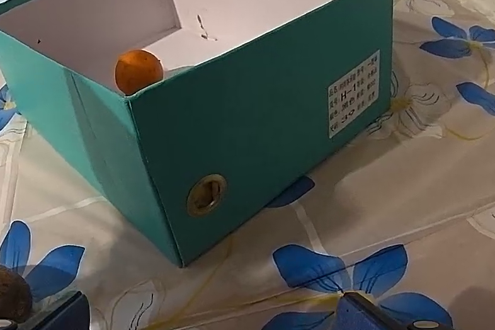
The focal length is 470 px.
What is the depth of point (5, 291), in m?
0.23
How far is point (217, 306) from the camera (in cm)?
23.5
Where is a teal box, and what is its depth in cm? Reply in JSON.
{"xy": [269, 45], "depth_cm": 21.9}
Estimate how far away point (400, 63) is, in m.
0.38
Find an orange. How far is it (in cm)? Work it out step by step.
Position in the image: (136, 68)
Endpoints: (115, 80), (157, 59)
Size in pixels = sqrt((157 - 115)**2 + (80 - 59)**2) = 47 px
Real size ~ 4.0 cm
Depth = focal length * real size / size in pixels = 470 * 4.0 / 47 = 40.0 cm
